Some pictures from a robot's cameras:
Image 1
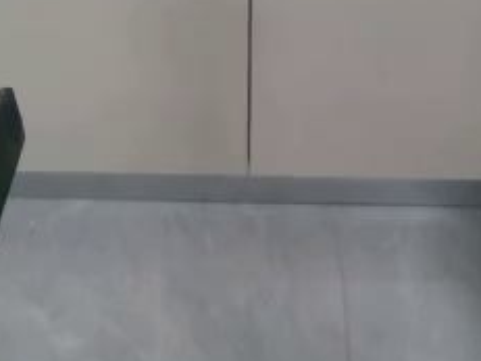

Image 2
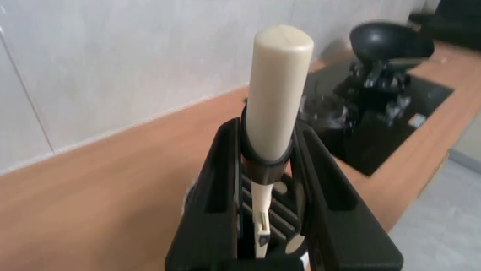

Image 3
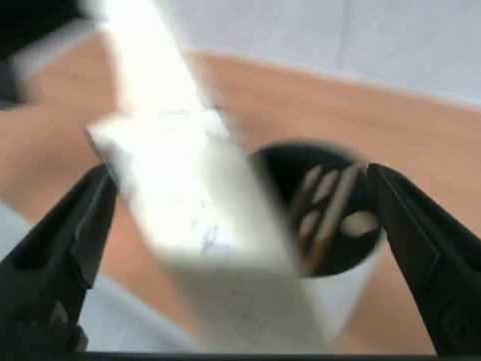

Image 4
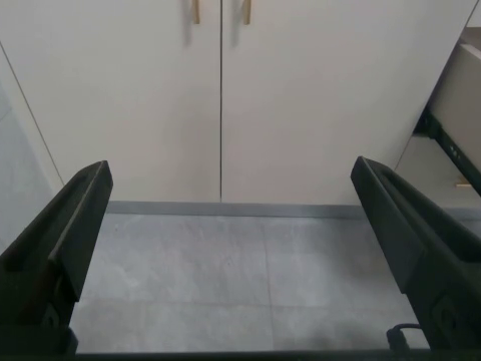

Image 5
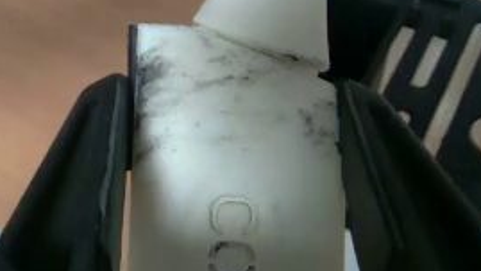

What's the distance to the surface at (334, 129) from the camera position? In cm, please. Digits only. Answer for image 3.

68

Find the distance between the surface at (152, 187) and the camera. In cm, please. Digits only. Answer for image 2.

56

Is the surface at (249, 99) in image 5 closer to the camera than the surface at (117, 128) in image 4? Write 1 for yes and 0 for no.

1

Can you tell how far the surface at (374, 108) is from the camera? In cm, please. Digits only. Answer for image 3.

69

